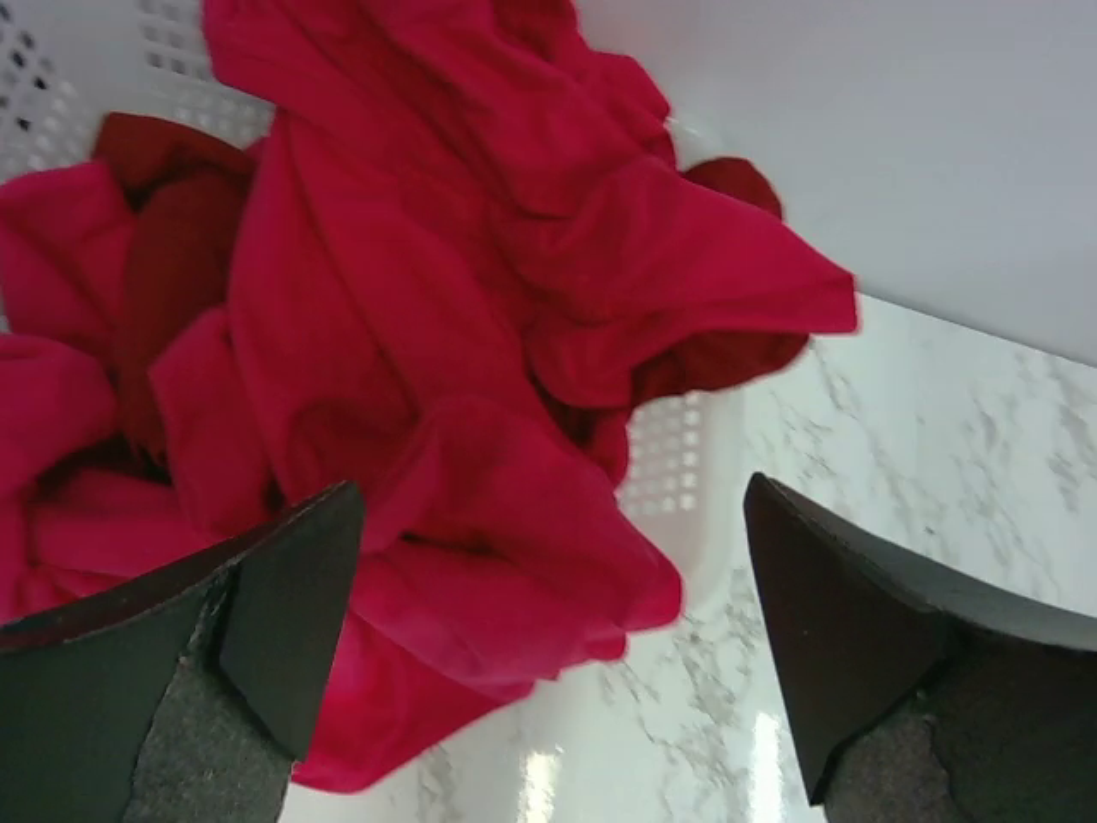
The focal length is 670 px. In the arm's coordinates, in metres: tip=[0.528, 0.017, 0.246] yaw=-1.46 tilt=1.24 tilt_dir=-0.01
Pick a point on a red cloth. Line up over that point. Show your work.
Red cloth: at (482, 266)
Spot straight below the gripper: (456, 561)
Gap right in the image ≈ 0.014 m
Gap up in the image ≈ 0.155 m
Image right, in the arm's axes = (cos(yaw), sin(yaw)) = (cos(-1.46), sin(-1.46)) = (0.111, -0.994)
Image up, in the arm's axes = (-sin(yaw), cos(yaw)) = (0.994, 0.111)
Move = gap right × image right + gap up × image up = 0.014 × (0.111, -0.994) + 0.155 × (0.994, 0.111) = (0.156, 0.003) m
Target = tip + move = (0.528, 0.017) + (0.156, 0.003) = (0.684, 0.020) m
Distance to move = √(0.156² + 0.003²) = 0.156 m
Lined up already (within 0.02 m)? 0.156 ≥ 0.02, so no
